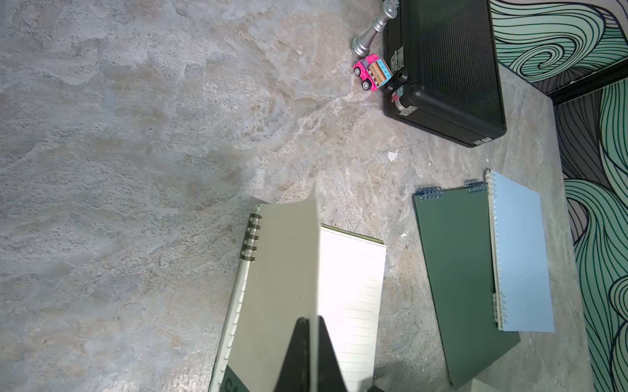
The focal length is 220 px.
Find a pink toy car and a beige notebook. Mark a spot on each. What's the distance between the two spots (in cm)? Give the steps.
Pink toy car: pixel (371, 70), depth ~ 30.9 cm
Beige notebook: pixel (341, 267), depth ~ 27.2 cm
Difference in the image plane ~ 25.4 cm
Depth difference = 30.9 - 27.2 = 3.7 cm
Straight-line distance = sqrt(difference in the image plane**2 + depth difference**2) = sqrt(25.4**2 + 3.7**2) = 25.7 cm
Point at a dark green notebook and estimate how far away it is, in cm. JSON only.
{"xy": [452, 213], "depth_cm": 36.5}
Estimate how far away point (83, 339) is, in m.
0.173
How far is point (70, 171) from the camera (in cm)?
18.7
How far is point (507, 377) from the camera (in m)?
0.359
